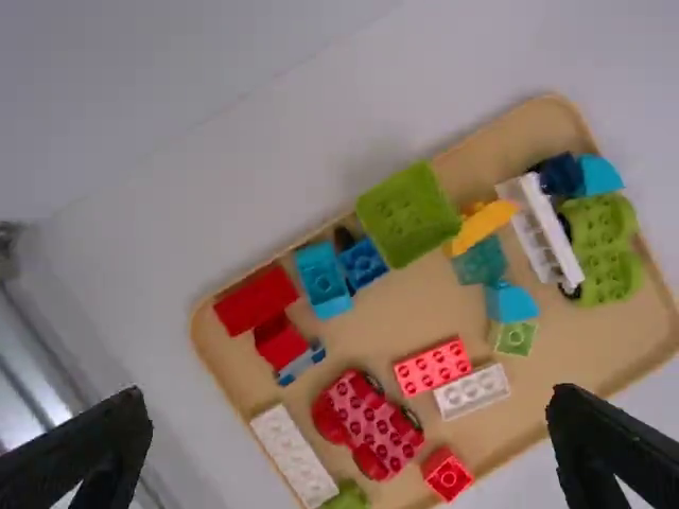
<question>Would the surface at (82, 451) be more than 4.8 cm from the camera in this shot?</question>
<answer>yes</answer>
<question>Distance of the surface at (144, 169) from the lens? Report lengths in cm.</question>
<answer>34.7 cm</answer>
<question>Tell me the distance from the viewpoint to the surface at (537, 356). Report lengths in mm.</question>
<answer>378 mm</answer>
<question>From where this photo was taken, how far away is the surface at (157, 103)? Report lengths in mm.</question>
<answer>273 mm</answer>
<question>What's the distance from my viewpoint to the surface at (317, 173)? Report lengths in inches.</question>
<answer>14.0 in</answer>
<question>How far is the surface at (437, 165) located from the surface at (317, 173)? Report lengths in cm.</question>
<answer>10.4 cm</answer>
